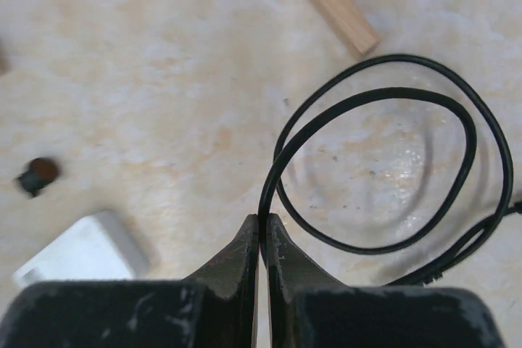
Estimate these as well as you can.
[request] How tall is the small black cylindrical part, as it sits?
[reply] 0.8 inches
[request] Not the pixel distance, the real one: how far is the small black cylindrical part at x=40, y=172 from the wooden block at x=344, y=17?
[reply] 10.6 inches
